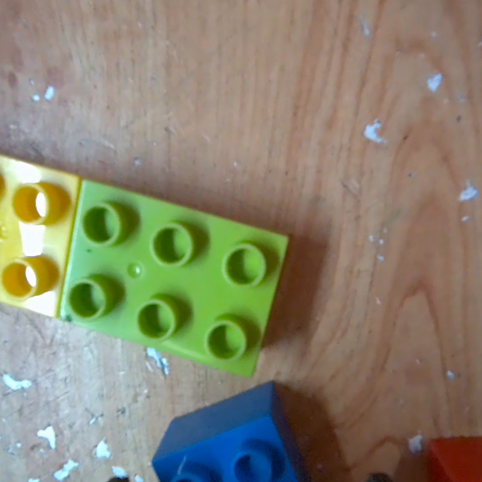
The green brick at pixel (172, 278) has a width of 3.1 centimeters.
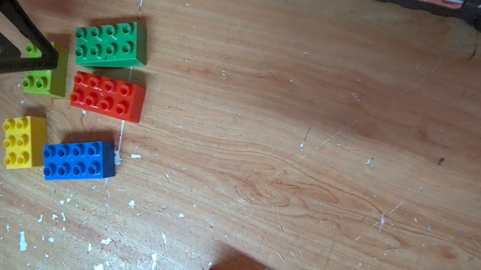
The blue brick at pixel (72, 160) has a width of 3.2 centimeters.
